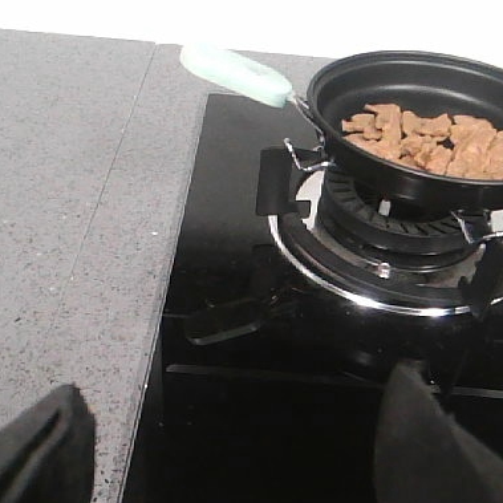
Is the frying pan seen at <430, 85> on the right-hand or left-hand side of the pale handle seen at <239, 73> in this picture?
right
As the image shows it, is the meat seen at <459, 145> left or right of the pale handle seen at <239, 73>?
right
